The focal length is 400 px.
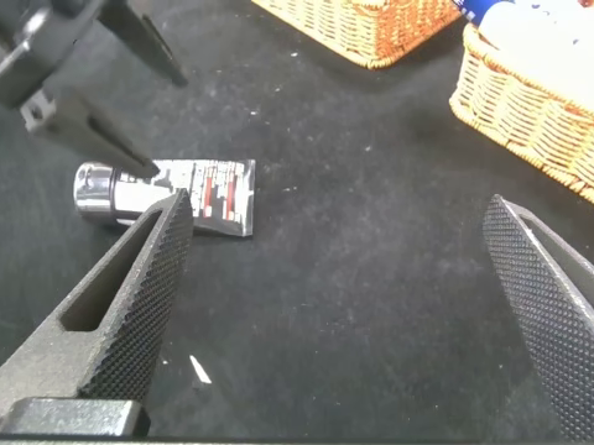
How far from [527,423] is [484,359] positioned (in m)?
0.037

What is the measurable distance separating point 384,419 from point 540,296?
0.153m

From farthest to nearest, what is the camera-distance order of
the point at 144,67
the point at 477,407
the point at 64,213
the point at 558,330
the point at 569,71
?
1. the point at 144,67
2. the point at 64,213
3. the point at 569,71
4. the point at 477,407
5. the point at 558,330

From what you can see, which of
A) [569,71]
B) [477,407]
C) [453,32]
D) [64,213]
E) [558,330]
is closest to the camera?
[558,330]

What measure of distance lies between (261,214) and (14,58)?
17.3cm

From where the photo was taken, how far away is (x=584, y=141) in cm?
25.2

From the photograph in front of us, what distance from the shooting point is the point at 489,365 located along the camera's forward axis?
226 mm

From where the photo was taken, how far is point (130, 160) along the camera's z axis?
239 mm

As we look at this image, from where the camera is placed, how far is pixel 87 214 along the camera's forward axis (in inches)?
11.72

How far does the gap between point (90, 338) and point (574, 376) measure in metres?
0.103

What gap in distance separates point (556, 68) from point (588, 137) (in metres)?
0.049

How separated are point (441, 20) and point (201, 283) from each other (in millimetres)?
342

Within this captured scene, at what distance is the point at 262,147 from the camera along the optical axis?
349mm

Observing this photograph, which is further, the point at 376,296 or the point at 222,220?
the point at 222,220

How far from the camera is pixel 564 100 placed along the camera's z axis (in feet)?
0.808

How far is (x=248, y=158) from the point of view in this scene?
344 mm

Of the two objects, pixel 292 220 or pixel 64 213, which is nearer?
pixel 292 220

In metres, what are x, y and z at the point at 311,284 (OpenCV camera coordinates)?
(0.010, 0.042, 0.271)

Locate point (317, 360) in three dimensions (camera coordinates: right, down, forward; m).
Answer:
(0.012, 0.084, 0.243)

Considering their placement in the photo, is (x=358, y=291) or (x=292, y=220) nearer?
(x=358, y=291)

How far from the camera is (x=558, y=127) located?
0.862ft

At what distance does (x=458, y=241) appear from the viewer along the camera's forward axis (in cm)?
27.1

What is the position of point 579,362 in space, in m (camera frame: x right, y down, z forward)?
(0.059, 0.030, 0.082)
